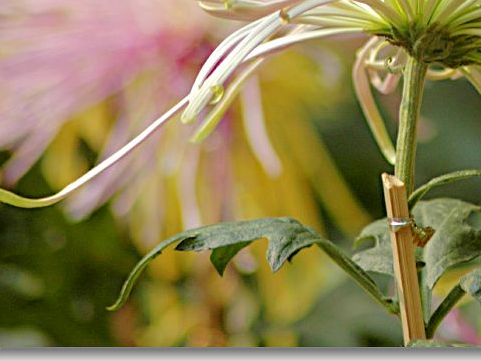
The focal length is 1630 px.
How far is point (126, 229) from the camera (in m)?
0.612
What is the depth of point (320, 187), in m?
0.629
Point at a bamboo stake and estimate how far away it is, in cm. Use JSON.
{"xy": [405, 260], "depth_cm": 39.6}
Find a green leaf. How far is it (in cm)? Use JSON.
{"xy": [246, 235], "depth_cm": 38.2}
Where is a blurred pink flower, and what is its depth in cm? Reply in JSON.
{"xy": [101, 15], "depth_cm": 58.9}
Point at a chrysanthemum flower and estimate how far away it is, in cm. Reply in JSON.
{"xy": [449, 21], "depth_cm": 39.3}
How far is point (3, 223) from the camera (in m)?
0.599
